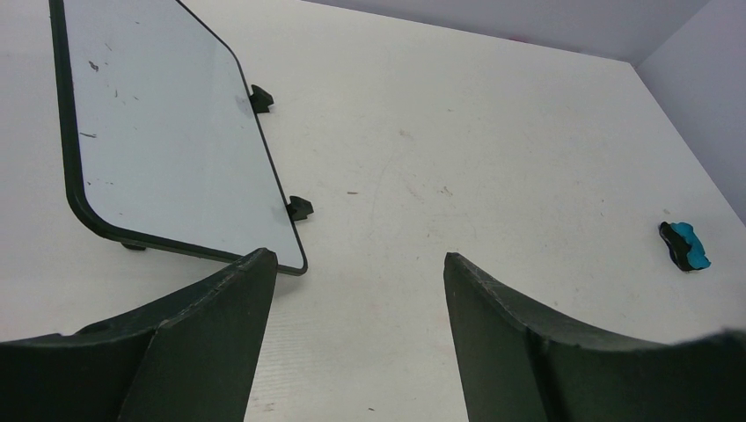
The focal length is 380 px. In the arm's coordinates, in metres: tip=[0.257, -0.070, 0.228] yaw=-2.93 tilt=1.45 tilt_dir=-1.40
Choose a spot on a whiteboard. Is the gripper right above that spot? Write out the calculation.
Whiteboard: at (171, 180)
Where the gripper would land: (284, 362)
Offset right in the picture ≈ -0.098 m
Offset up in the picture ≈ 0.079 m
Picture right, in the arm's axes = (cos(yaw), sin(yaw)) = (cos(-2.93), sin(-2.93)) = (-0.978, -0.210)
Picture up, in the arm's axes = (-sin(yaw), cos(yaw)) = (0.210, -0.978)
Move = offset right × picture right + offset up × picture up = -0.098 × (-0.978, -0.210) + 0.079 × (0.210, -0.978) = (0.112, -0.057) m
New position = tip + move = (0.257, -0.070) + (0.112, -0.057) = (0.369, -0.127) m
Length of the move = √(0.112² + (-0.057)²) = 0.126 m
Lined up (within 0.02 m)? 0.126 ≥ 0.02, so no
